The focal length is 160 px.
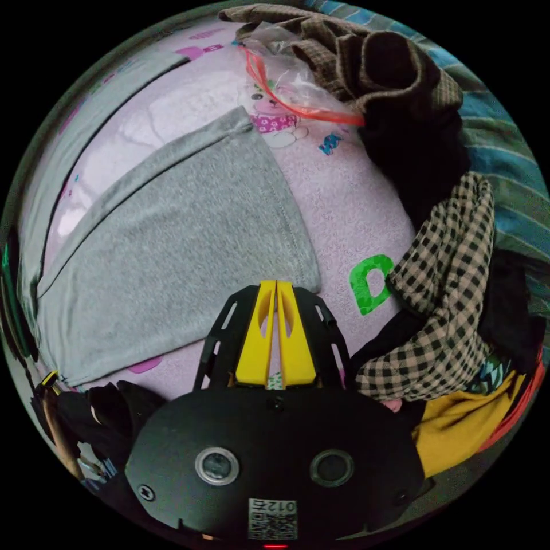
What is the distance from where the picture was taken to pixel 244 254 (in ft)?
0.676

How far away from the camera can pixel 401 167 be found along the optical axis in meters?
0.166

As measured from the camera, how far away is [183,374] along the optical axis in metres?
0.233

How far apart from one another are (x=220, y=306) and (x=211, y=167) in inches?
7.55

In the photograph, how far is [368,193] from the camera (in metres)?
0.207

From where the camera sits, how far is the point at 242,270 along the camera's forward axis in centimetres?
21.0

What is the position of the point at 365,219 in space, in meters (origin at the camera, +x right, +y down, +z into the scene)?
(0.138, -0.093, 0.216)

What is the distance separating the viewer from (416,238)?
8.07 inches

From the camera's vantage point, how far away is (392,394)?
18.0 centimetres

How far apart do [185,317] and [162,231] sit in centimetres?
12.7

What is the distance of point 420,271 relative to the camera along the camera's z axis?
201 mm

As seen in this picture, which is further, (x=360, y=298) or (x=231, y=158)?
(x=360, y=298)

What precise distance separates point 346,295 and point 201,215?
0.242 meters

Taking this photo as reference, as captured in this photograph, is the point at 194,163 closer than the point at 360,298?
Yes

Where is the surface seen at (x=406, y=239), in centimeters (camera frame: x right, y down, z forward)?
(24.1, -7.3, 23.4)

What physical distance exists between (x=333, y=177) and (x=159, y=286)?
29.8 centimetres

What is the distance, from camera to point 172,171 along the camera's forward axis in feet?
0.545

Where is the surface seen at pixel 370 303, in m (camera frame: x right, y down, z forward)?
(0.163, 0.042, 0.250)

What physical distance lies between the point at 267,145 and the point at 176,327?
297 mm

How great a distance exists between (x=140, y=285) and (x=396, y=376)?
1.341ft
